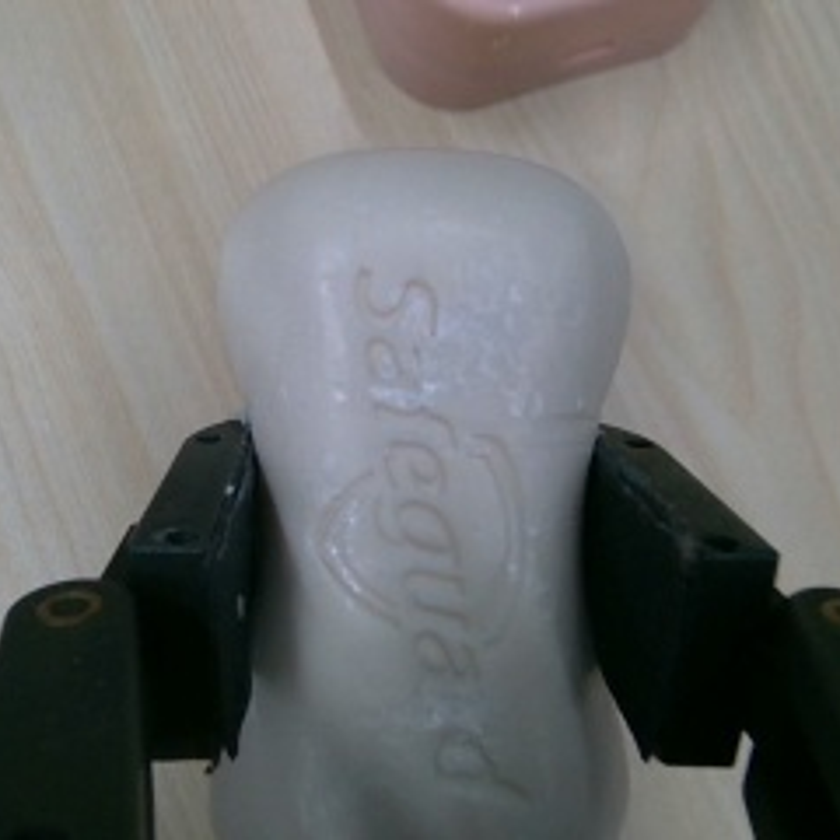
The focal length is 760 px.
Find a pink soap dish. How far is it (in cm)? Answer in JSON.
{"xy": [467, 50], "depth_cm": 16.0}
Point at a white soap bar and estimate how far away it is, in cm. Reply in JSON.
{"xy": [425, 271], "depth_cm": 6.9}
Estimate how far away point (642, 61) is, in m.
0.19
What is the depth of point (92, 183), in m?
0.17
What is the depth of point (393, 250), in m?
0.07
